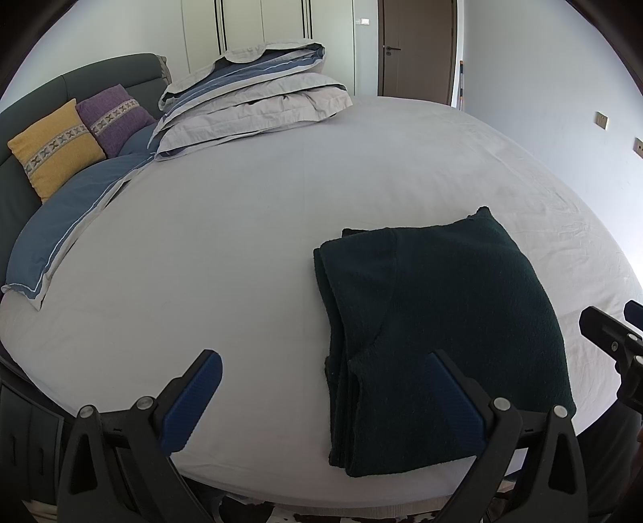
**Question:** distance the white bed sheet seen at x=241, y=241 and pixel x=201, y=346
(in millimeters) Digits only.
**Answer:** 156

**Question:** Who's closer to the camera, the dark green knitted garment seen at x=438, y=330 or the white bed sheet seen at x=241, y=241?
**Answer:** dark green knitted garment

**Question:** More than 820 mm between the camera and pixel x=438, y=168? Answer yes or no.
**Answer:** No.

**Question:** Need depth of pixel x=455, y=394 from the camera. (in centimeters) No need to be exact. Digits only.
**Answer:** 7

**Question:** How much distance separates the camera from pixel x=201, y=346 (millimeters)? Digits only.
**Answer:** 219

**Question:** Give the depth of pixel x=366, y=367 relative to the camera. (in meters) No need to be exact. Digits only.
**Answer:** 0.16

